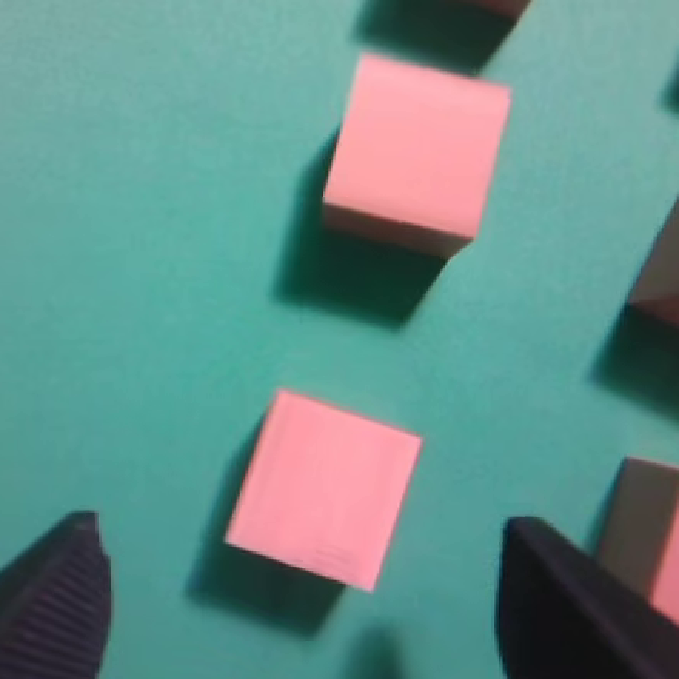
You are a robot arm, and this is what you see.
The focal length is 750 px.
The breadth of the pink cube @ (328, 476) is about 3.1 centimetres.
